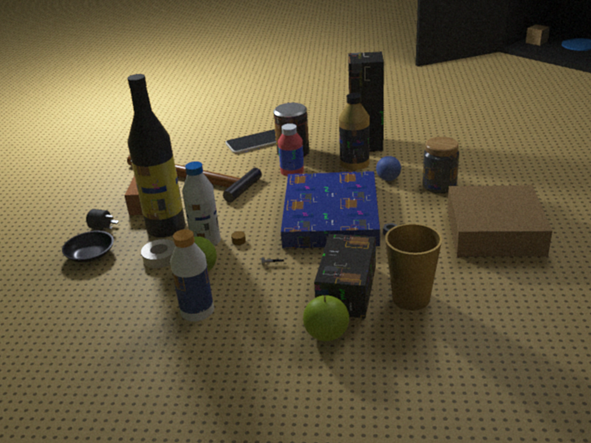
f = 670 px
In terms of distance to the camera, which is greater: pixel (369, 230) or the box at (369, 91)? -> The box at (369, 91).
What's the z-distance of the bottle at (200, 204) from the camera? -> Approx. 1.16 meters.
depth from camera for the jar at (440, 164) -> Approx. 1.28 meters.
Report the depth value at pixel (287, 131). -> Approx. 1.38 meters.
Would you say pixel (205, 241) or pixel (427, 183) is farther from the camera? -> Pixel (427, 183).
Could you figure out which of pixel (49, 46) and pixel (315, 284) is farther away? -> Pixel (49, 46).
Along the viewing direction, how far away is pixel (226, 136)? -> Approx. 1.62 meters.
